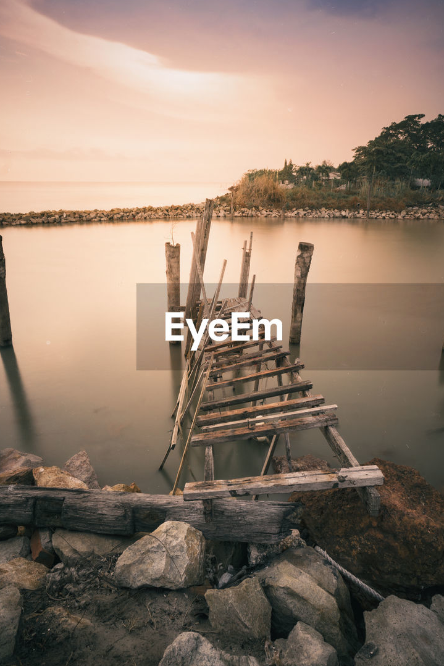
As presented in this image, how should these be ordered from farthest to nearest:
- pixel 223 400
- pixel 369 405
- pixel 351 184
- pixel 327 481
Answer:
pixel 351 184, pixel 369 405, pixel 223 400, pixel 327 481

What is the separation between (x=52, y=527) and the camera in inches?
150

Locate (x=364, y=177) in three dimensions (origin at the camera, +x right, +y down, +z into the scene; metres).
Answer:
(19.53, -21.39, 50.32)

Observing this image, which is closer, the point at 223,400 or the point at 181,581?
the point at 181,581

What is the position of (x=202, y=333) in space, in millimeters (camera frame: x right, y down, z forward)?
(-451, -12, 8354)

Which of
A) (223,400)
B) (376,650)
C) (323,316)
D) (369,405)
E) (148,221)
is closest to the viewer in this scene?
(376,650)

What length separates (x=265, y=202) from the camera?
4562cm

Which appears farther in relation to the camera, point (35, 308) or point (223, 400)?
point (35, 308)

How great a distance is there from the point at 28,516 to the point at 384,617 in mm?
3365

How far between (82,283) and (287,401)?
15821mm

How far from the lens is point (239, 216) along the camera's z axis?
4491cm

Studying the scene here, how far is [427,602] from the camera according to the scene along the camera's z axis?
3234mm

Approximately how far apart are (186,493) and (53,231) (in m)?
33.9

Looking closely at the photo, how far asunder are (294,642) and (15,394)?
7.78 meters

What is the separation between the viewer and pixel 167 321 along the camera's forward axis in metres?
10.6

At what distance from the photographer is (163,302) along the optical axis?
51.0ft

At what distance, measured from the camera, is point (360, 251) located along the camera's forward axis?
2705 centimetres

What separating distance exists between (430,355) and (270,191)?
39.2 m

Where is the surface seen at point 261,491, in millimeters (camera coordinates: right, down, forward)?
(364, 1461, 3430)

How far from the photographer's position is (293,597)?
9.74 ft

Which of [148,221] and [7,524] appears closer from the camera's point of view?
[7,524]

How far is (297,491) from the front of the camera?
3.54 m

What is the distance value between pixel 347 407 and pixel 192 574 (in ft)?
18.7
